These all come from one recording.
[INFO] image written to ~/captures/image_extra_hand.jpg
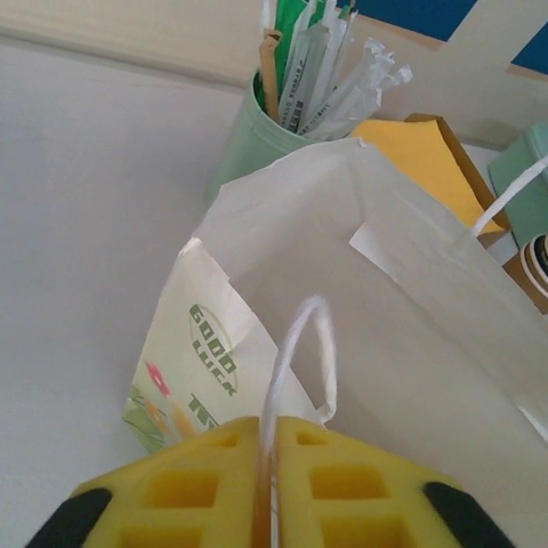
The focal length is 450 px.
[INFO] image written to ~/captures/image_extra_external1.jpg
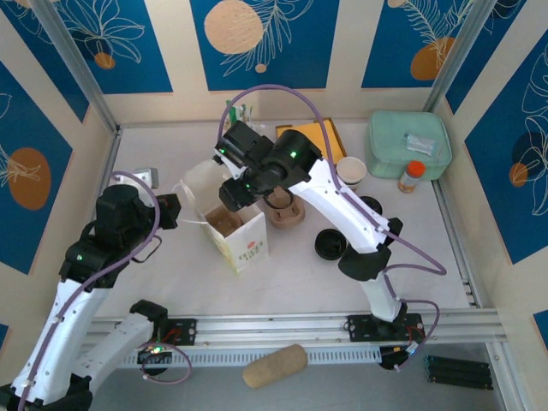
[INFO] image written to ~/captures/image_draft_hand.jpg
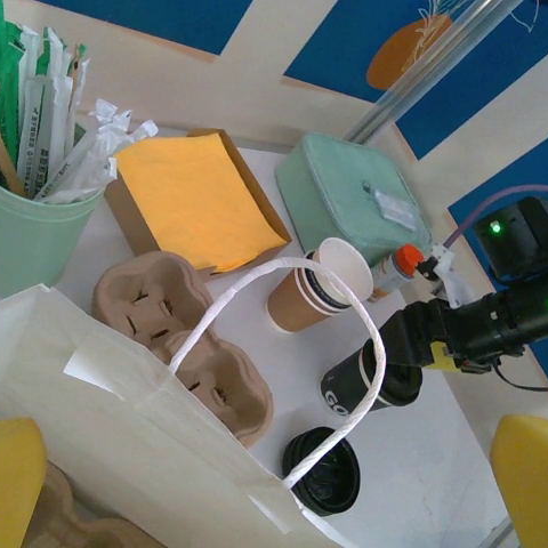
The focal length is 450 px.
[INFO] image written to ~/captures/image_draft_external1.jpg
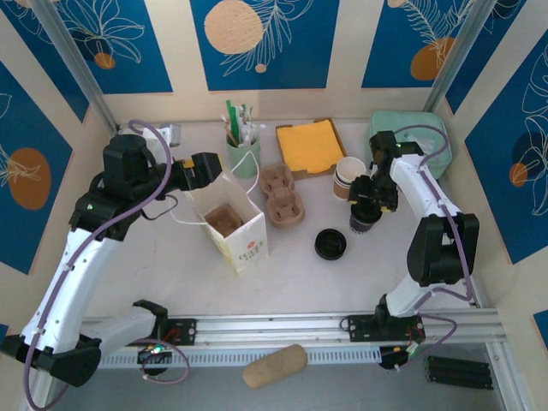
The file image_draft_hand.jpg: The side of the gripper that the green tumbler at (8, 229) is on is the left.
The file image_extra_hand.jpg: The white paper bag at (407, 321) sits 175 millimetres from the gripper's fingertips.
